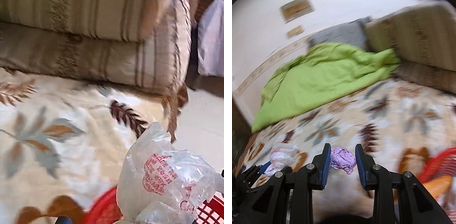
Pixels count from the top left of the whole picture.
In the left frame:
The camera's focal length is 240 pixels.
Tell me how far into the scene pixel <76, 200> sits, measured from the camera. [centimeters] Return JSON. -> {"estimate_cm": 27.2}
What's the depth of pixel <123, 119> in this frame (centimeters)? Return JSON. -> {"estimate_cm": 43.8}
How far is pixel <207, 110> from me, looking through this camera (centimeters)? Return JSON. -> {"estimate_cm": 154.3}
Identify whichever of pixel <141, 21> and pixel <30, 206> lies farther from the camera. Return JSON. -> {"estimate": "pixel <141, 21>"}
Let me know the depth of pixel <5, 156>. [centimeters] Return JSON. -> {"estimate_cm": 30.8}
